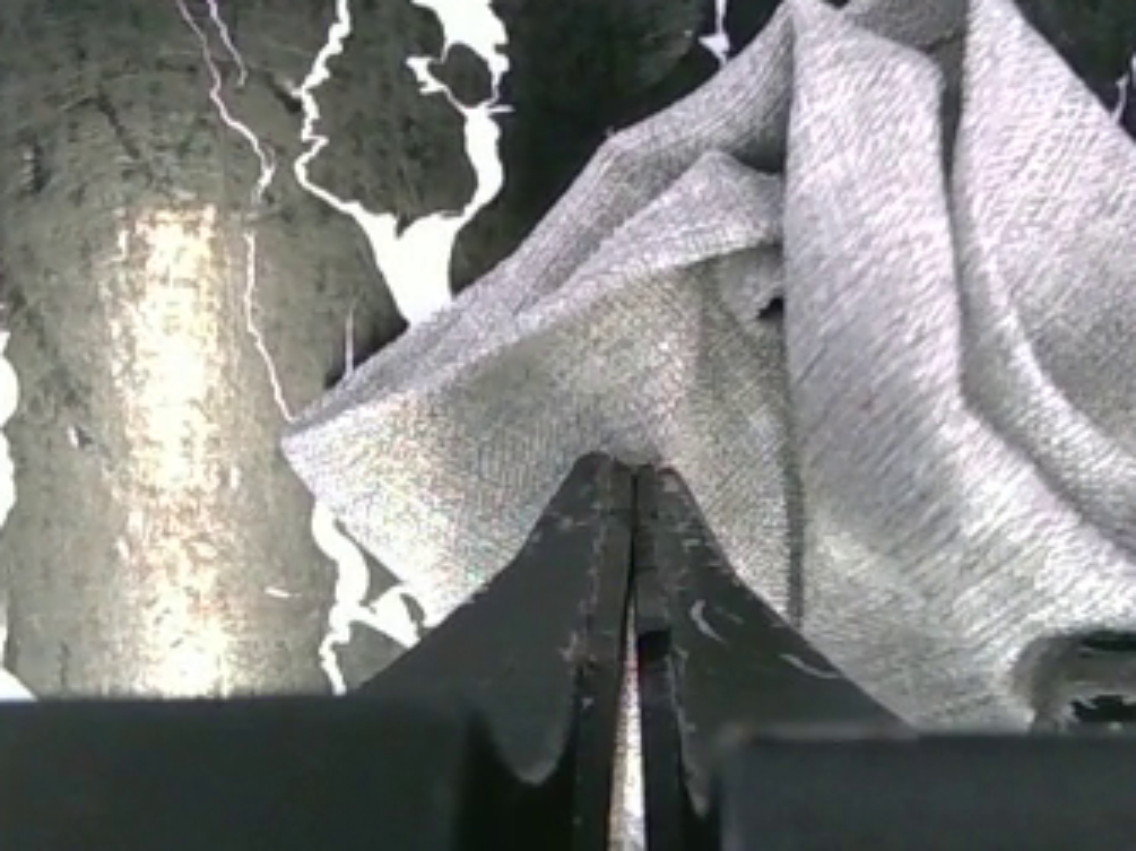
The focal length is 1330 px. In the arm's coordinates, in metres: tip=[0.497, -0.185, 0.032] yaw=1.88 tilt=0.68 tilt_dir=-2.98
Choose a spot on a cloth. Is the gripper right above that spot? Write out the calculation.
Cloth: pixel (974, 408)
Going straight down, the gripper lands at: (627, 454)
Offset right in the picture ≈ 0.030 m
Offset up in the picture ≈ 0.016 m
Picture right, in the arm's axes = (cos(yaw), sin(yaw)) = (cos(1.88), sin(1.88)) = (-0.304, 0.953)
Picture up, in the arm's axes = (-sin(yaw), cos(yaw)) = (-0.953, -0.304)
Move = offset right × picture right + offset up × picture up = 0.030 × (-0.304, 0.953) + 0.016 × (-0.953, -0.304) = (-0.024, 0.024) m
Target = tip + move = (0.497, -0.185) + (-0.024, 0.024) = (0.473, -0.161) m
Length of the move = √((-0.024)² + 0.024²) = 0.034 m
Lined up (within 0.02 m)? 0.034 ≥ 0.02, so no
